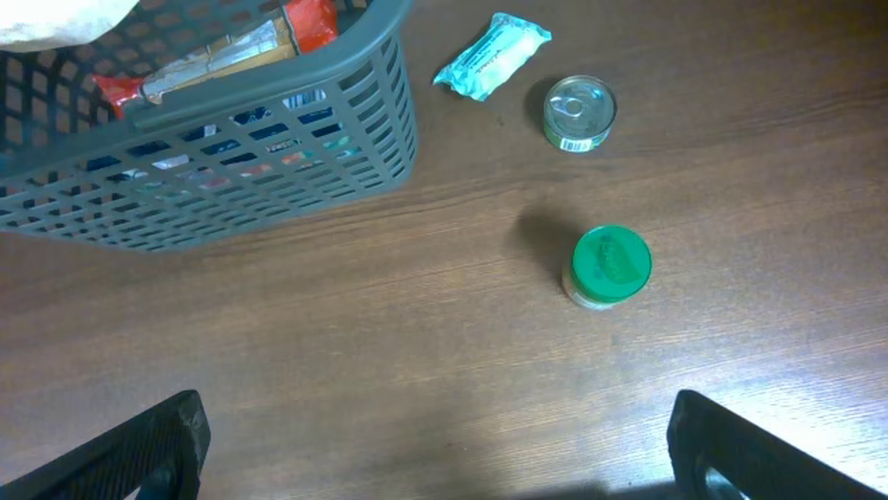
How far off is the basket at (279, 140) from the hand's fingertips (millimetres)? 270 mm.
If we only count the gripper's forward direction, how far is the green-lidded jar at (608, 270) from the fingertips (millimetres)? 270 mm.
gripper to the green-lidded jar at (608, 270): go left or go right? Right.
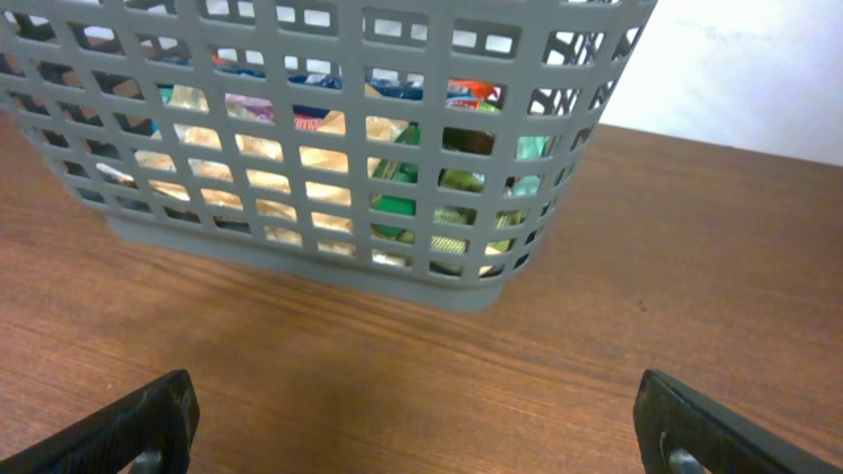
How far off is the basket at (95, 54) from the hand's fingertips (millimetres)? 229 mm.
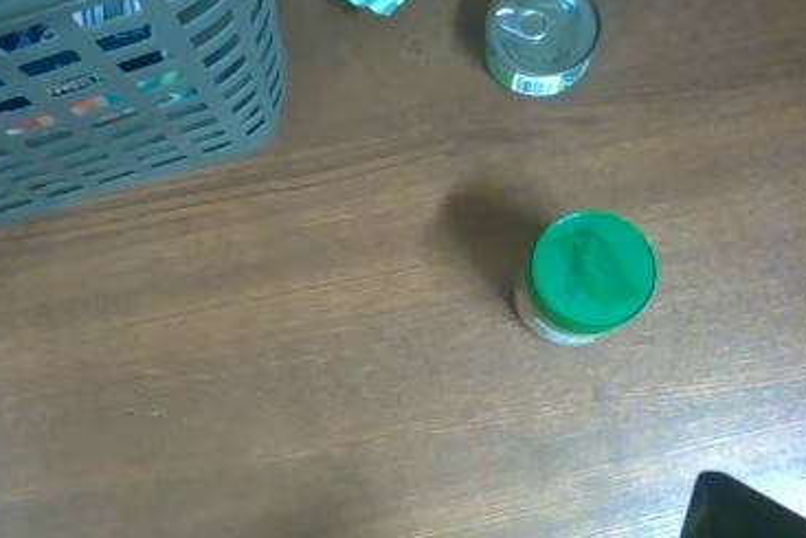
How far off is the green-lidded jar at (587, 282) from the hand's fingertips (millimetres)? 322 mm.
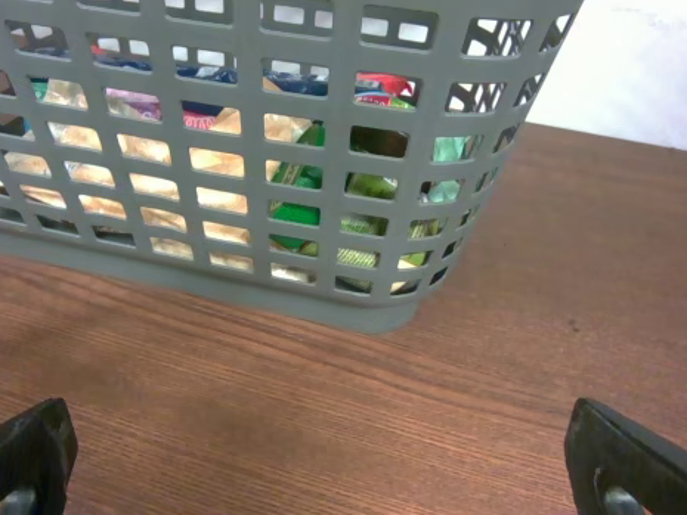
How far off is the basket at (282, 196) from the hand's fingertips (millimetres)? 146 mm.
